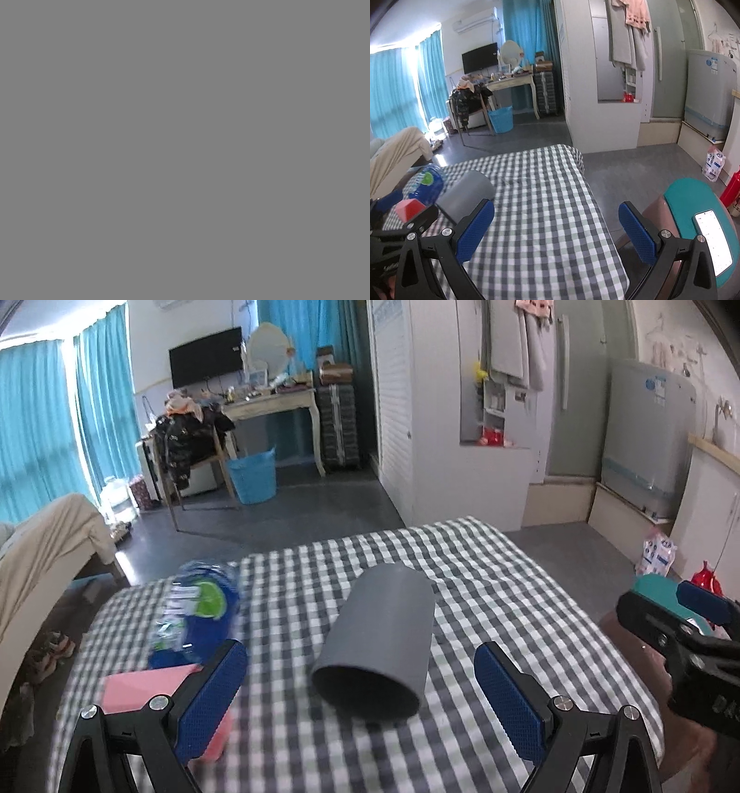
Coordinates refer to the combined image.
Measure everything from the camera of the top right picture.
| dist point <513, 126> to the table near <538, 213> | 80.4 inches |
| sensor-to-table near <538, 213> distance | 9.1 inches |
| closest between point <637, 226> and point <513, 126> | Point <637, 226> |
